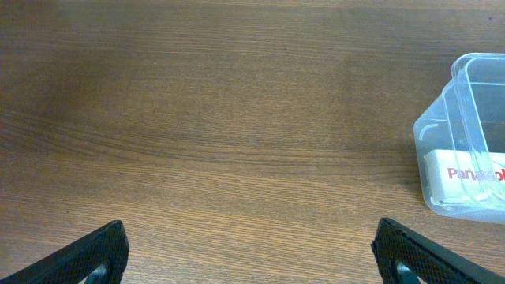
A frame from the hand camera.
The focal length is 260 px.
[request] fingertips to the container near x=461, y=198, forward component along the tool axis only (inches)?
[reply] approx. 4.9 inches
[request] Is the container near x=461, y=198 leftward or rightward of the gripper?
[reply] right
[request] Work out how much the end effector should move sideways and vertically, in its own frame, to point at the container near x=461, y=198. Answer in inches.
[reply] 7.9 inches right, then 3.3 inches down
